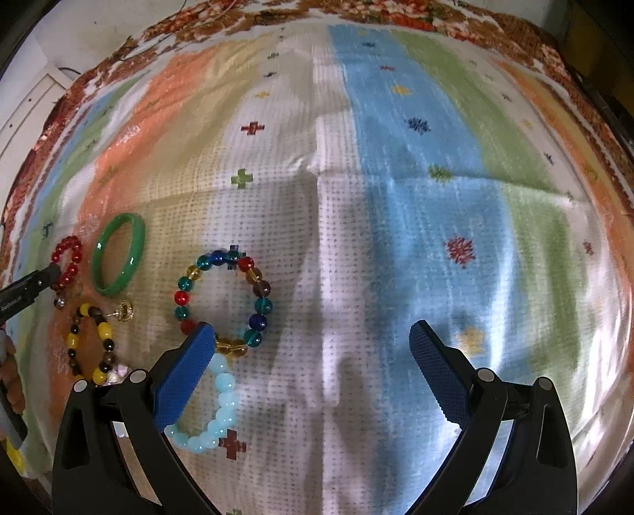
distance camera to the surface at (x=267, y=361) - 12.1 cm
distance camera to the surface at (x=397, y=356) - 11.8 cm
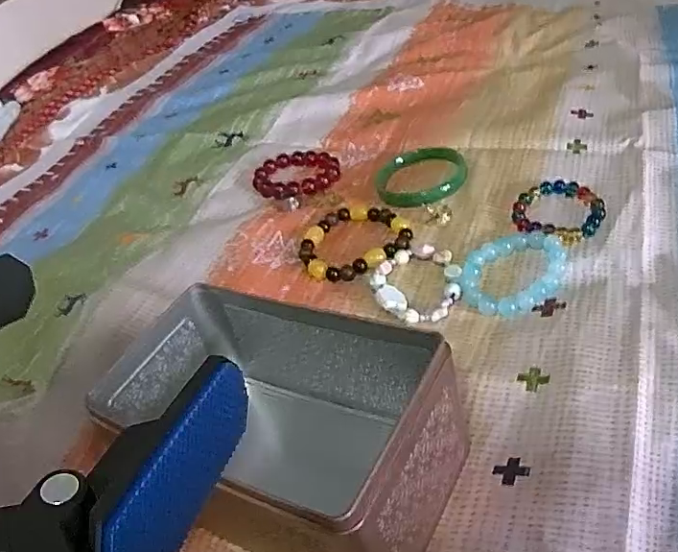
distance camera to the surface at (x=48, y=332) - 40.4 cm
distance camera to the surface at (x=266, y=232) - 44.0 cm
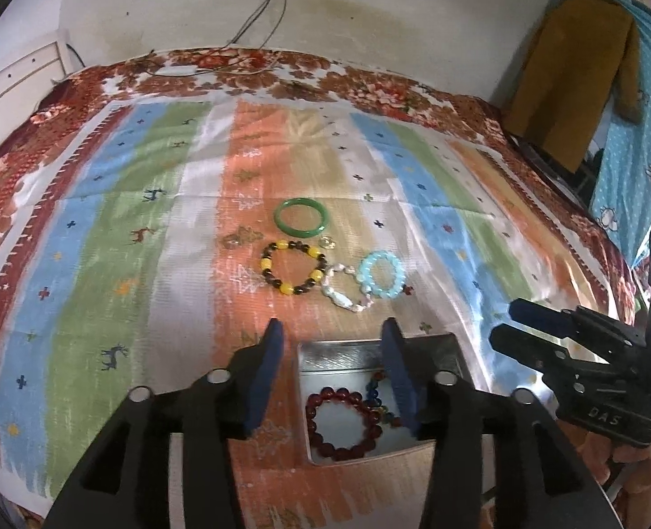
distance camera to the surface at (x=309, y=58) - 81.0 cm
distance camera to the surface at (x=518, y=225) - 55.7 cm
